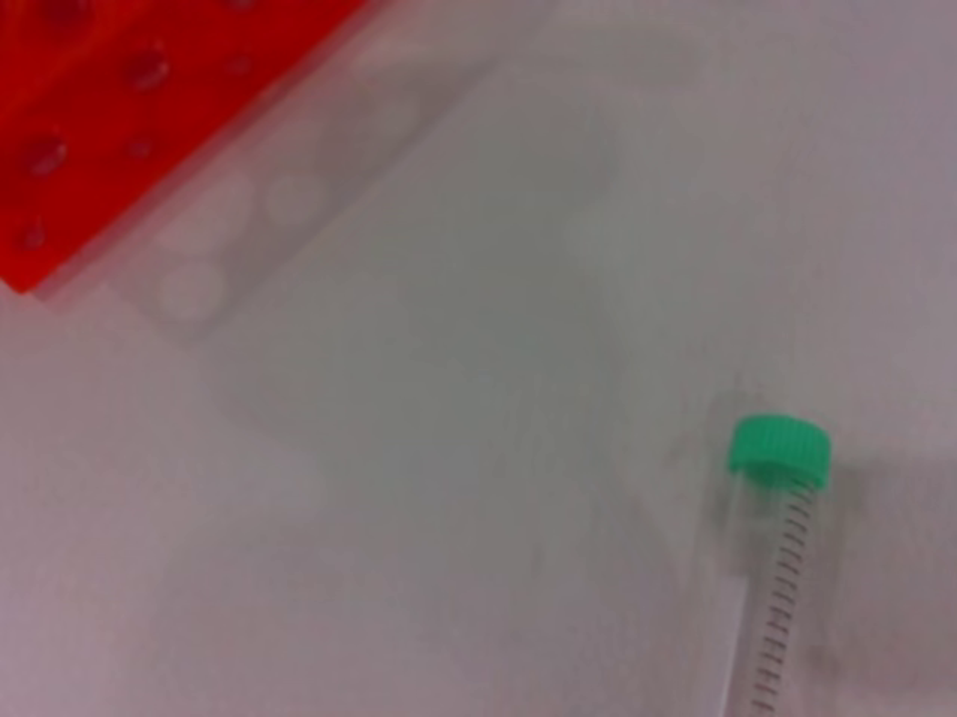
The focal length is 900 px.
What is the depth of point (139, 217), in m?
0.262
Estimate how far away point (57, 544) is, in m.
0.226
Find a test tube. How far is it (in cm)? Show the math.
Position in the image: (742, 638)
Opposite edges: (717, 562), (808, 575)
Apparent size = √((808 - 717)² + (575 - 562)²) = 92 px
True size ≈ 2.1 cm
Depth = focal length · true size / apparent size = 900 · 2.1 / 92 = 20.5 cm
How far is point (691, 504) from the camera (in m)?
0.227
